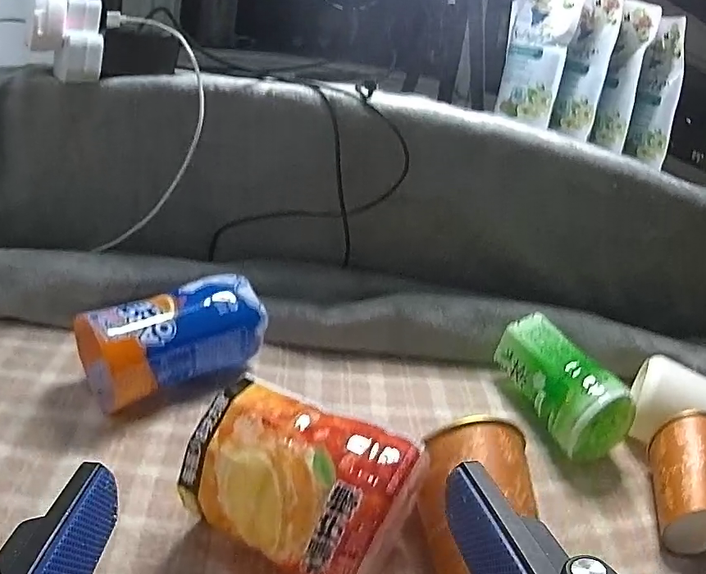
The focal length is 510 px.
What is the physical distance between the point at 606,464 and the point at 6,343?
48.5 cm

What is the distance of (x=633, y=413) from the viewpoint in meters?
0.33

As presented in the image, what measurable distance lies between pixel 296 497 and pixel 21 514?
158 millimetres

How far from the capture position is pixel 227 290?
33.7cm

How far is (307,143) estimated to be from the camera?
38.6 cm

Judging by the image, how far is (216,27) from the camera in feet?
3.41

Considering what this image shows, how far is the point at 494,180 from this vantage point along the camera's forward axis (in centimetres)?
41.4

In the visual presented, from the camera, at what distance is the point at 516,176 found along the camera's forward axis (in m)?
0.41

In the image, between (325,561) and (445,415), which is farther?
(445,415)

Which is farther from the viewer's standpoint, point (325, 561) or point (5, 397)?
point (5, 397)

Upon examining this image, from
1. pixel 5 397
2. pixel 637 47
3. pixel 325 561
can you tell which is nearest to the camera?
pixel 325 561

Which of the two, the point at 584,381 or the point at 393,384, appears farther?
the point at 393,384

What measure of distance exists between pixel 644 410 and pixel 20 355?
492 mm

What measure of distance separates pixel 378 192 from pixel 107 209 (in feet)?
0.75

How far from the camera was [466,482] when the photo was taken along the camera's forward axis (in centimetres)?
10.2

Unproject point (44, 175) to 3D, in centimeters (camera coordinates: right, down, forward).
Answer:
(-26.0, -10.2, 36.9)

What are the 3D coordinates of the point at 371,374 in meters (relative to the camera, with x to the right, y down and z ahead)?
(0.015, 0.069, 0.396)

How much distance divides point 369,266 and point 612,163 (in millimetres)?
253

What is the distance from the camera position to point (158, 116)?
363mm

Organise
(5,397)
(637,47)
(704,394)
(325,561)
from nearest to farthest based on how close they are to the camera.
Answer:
(325,561) < (5,397) < (704,394) < (637,47)

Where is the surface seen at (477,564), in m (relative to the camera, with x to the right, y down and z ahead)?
(0.027, 0.055, 0.088)

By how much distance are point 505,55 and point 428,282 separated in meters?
0.38

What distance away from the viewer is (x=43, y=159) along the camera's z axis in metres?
0.36
